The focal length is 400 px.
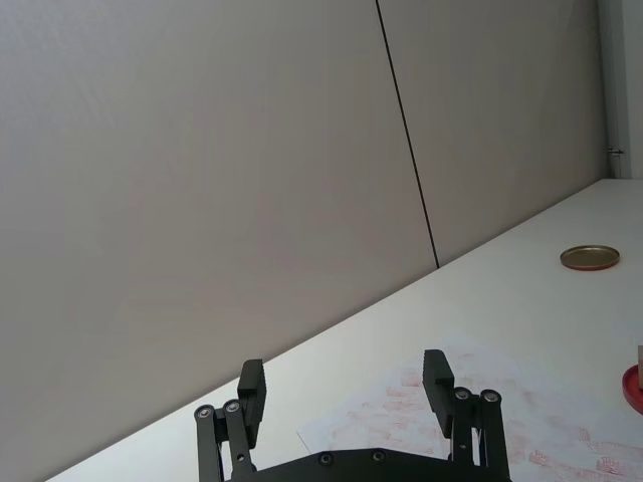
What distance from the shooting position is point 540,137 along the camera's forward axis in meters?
0.702

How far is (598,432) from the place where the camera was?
0.941 ft

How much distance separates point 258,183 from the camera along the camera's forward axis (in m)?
0.477

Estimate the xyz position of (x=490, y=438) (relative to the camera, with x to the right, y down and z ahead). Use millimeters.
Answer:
(60, 72, 139)

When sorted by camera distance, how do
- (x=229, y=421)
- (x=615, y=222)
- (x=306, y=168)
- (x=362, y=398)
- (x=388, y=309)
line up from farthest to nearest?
(x=615, y=222) > (x=388, y=309) > (x=306, y=168) > (x=362, y=398) > (x=229, y=421)

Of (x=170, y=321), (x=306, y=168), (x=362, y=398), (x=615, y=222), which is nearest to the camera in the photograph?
(x=362, y=398)

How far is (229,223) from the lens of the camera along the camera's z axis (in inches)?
18.40

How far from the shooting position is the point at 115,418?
436 mm

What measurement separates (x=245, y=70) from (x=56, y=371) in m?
0.380

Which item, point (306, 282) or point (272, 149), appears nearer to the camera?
point (272, 149)

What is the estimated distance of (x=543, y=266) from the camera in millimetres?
542

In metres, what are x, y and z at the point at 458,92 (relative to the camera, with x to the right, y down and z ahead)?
(0.206, -0.217, 0.601)

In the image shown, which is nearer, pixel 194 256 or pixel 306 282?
pixel 194 256

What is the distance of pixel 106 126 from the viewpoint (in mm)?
395

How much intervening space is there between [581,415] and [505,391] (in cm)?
5.9

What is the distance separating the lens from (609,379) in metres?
0.330

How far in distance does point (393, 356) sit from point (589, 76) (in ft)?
2.214

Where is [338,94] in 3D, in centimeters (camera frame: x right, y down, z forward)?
(1.9, -18.0, 50.9)

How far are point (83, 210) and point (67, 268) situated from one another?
61 millimetres

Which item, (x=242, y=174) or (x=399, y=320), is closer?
(x=242, y=174)

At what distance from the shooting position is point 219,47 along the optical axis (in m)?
0.435

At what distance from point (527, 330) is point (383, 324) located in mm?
169

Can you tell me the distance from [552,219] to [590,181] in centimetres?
19.5
